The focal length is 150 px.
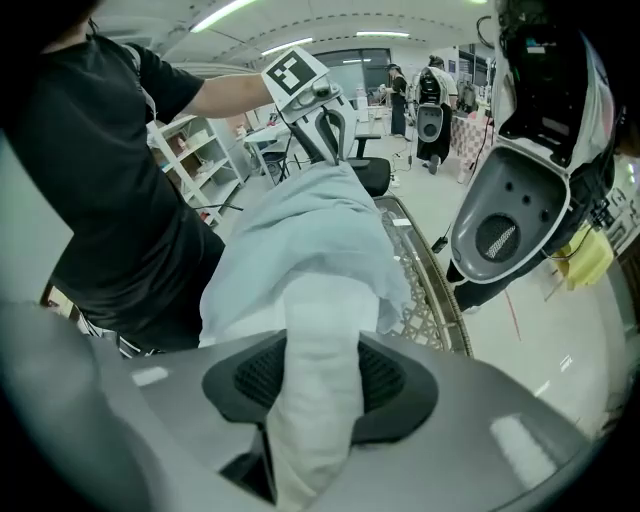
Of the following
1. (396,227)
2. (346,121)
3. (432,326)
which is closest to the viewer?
(346,121)

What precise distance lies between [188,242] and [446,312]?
24.36 inches

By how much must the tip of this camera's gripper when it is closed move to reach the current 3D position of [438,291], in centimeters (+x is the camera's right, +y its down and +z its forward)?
(29.4, 3.1, 19.7)

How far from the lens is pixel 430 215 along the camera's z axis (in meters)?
1.26

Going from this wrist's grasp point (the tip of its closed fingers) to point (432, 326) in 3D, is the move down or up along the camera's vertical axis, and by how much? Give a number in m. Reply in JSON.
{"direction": "down", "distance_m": 0.101}

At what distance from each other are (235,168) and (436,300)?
301.2 cm

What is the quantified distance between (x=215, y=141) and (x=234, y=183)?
30.07 inches

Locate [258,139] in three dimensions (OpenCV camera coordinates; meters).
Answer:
(-0.672, -1.289, 1.344)

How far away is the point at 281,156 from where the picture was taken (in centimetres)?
169.6

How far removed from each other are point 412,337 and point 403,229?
1.014 ft

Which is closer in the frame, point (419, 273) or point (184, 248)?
point (184, 248)

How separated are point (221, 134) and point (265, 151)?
1091mm

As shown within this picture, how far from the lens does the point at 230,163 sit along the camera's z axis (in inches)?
81.47

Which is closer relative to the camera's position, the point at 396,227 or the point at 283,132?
the point at 396,227

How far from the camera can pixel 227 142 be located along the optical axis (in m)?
1.93

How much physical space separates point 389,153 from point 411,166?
0.55 meters

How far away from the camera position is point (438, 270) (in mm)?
326

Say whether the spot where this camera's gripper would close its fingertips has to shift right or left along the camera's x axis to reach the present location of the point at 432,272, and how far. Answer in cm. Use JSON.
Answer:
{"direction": "right", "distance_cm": 29.6}

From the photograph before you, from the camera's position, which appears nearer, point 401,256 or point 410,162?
point 401,256

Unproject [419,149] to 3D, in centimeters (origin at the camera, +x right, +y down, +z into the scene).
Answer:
(137.0, -147.2, 158.6)

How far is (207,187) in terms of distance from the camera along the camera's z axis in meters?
2.13

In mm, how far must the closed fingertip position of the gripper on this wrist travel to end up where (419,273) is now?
354

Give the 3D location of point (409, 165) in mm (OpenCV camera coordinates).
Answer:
(1301, -1322, 1799)

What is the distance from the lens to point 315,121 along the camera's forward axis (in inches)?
7.71

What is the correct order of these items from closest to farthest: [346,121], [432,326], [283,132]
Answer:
1. [346,121]
2. [432,326]
3. [283,132]

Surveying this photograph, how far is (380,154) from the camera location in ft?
6.92

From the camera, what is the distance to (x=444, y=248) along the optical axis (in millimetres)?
1043
